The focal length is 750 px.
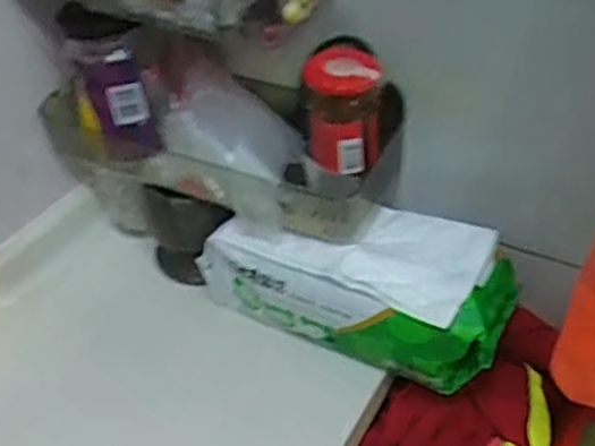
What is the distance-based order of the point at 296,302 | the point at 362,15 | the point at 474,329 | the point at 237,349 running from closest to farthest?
the point at 474,329 → the point at 296,302 → the point at 237,349 → the point at 362,15

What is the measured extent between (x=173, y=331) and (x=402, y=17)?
1.771ft

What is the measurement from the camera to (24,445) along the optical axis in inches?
32.32

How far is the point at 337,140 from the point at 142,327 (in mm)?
298

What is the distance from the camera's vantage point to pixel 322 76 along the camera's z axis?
631 mm

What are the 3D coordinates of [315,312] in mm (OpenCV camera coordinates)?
(17, 82, 680)

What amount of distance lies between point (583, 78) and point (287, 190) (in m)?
0.26

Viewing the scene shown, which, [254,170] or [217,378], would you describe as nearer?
[254,170]

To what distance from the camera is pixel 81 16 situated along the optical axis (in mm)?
690

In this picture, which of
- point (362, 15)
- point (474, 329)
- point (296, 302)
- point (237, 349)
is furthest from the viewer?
point (362, 15)

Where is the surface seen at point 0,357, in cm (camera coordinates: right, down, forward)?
(-31.2, 14.1, 80.3)

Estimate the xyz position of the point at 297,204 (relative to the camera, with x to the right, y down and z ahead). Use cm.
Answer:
(0.0, -1.6, 65.6)

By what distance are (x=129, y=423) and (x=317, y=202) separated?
0.36 meters

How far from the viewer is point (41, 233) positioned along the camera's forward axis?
2.537 ft

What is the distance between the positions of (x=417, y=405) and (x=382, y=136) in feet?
0.86

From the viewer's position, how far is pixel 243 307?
747 mm

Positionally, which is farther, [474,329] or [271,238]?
[271,238]

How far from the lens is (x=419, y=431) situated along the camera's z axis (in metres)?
0.73

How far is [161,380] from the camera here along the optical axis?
799mm

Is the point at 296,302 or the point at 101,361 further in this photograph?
the point at 101,361

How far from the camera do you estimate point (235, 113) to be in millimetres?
685

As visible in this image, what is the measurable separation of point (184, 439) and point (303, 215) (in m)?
0.32

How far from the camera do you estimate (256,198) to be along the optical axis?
2.206ft
